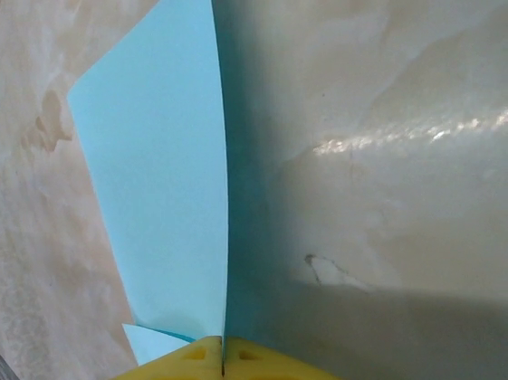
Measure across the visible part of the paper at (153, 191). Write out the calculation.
Real size ≈ 10.9 cm
Opposite edges: (138, 24), (166, 330)
Size in the image = √((166 - 138)² + (330 - 24)²) = 307 px
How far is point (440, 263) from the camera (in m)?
0.06
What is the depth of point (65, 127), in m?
0.17
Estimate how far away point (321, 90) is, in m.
0.07
